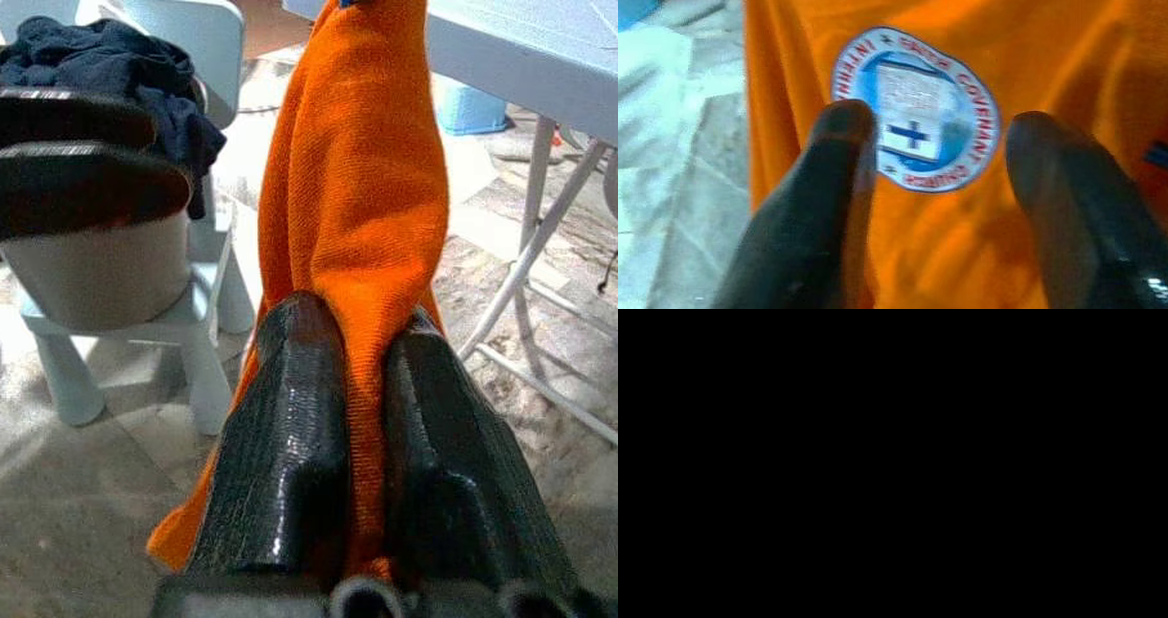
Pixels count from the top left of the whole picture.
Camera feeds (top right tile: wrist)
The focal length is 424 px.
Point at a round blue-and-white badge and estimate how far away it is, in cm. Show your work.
Location: (917, 112)
Opposite edges: (871, 29), (966, 184)
Apparent span = √((966 − 871)² + (184 − 29)²) = 182 px
True span ≈ 8.2 cm
Distance from the camera = focal length × true span ÷ apparent span = 424 × 8.2 ÷ 182 = 19.1 cm
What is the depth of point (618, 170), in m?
1.012
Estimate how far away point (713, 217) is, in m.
0.926
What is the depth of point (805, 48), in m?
0.217
